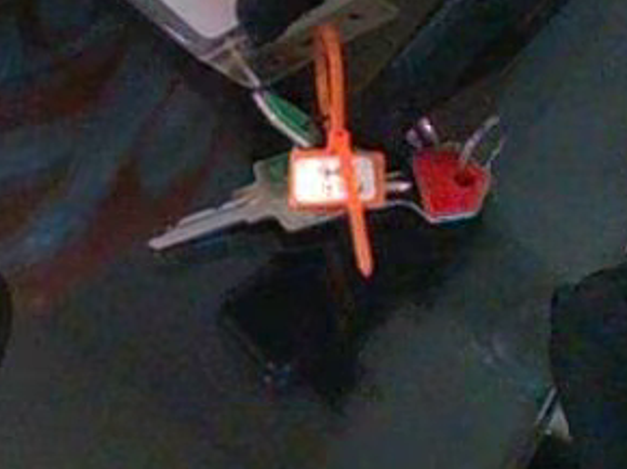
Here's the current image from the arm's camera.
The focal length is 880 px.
Q1. Is the spot at pixel column 135, row 102 less than 10 centimetres from the camera? (Y/N)
A1. N

Q2. Check if the spot at pixel column 143, row 320 is closer to camera than the spot at pixel column 610, row 238. (Y/N)
A2. Y

Q3. Find the distance between the spot at pixel column 107, row 16 and the camera. I need it in cm. No need to be exact. Just the number.
A3. 24

Q4. How long would a straight line from the spot at pixel column 107, row 16 to the spot at pixel column 610, row 238 be? I need it in cm. No need to be exact. Just the number.
A4. 15

Q5. What distance separates the spot at pixel column 327, row 128 from the camera? I need it in cm. No need to be exact. Just the number.
A5. 22

